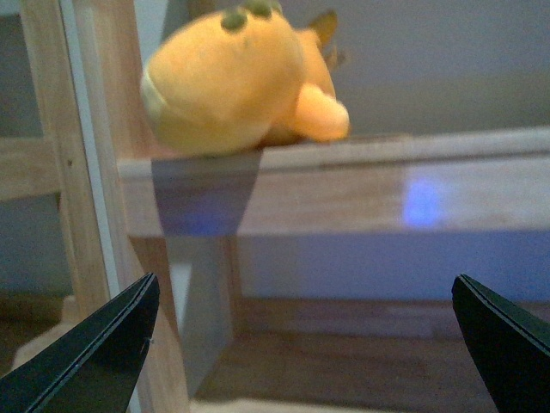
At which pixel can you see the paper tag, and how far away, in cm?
I can't find the paper tag in this picture.
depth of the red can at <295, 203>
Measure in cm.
This photo doesn't show any red can.
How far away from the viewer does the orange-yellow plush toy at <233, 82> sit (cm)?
Around 22.2 centimetres
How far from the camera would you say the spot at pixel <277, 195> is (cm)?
Around 27.2 centimetres
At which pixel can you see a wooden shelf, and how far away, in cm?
<361, 184>, 25.7 centimetres
